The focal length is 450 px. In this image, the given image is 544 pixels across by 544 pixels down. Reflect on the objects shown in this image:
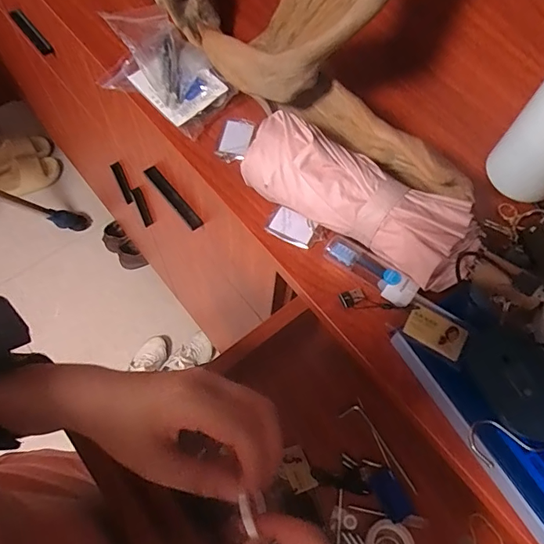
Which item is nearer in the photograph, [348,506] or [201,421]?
[201,421]

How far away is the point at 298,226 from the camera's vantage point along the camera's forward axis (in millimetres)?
453

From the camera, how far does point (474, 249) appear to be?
37.8 cm

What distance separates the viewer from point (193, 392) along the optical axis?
256 mm

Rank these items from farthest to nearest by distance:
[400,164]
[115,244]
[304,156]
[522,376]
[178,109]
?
[115,244]
[178,109]
[400,164]
[304,156]
[522,376]

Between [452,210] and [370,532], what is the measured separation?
0.343 meters

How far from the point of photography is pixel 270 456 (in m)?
0.264

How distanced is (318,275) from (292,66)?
0.196m

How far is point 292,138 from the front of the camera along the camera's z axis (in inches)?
15.90

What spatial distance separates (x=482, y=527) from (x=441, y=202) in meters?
0.357

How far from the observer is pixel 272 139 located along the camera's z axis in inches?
16.20

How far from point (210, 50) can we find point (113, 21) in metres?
0.119

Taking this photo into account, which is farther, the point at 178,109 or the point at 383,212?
the point at 178,109

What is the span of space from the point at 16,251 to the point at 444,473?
4.637 feet

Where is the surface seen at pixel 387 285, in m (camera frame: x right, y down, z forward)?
(0.105, 0.012, 0.410)

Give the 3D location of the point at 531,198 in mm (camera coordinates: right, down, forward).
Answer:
(267, -75, 464)

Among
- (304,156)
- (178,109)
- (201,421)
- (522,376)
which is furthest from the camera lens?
(178,109)

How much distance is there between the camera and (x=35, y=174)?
143.3cm

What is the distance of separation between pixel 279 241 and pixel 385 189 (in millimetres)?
113

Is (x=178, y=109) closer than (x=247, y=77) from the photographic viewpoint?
No

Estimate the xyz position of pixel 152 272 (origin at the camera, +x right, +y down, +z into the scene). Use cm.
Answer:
(-38.6, 0.3, 144.6)

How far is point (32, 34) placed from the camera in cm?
68.1

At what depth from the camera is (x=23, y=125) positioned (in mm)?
1499
